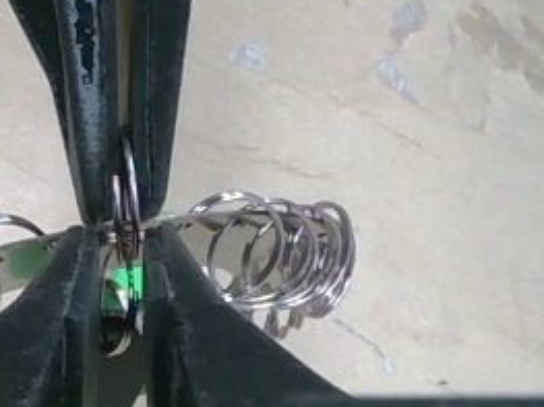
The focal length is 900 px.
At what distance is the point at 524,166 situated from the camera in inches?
16.50

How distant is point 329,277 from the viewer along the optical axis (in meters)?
0.19

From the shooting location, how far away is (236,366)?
0.292 ft

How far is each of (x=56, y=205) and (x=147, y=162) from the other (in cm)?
18.4

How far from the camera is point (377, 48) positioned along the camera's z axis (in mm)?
416

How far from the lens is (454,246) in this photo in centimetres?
38.2

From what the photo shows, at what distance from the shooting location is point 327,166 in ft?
1.23

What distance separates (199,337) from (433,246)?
289 mm

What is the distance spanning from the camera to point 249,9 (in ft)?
1.30

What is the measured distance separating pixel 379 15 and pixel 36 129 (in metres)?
0.18

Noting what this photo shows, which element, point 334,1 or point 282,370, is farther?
point 334,1

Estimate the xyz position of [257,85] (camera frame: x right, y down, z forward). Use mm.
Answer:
(-7, -50, 379)

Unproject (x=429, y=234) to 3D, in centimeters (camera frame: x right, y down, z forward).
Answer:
(6.2, 1.2, 37.9)

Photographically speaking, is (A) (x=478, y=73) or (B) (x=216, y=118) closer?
(B) (x=216, y=118)

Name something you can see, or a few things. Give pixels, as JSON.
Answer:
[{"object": "green tag", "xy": [123, 284]}]

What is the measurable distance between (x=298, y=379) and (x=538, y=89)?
38.7 centimetres

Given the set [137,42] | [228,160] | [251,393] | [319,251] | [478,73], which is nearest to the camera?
[251,393]

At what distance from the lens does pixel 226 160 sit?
0.35 m
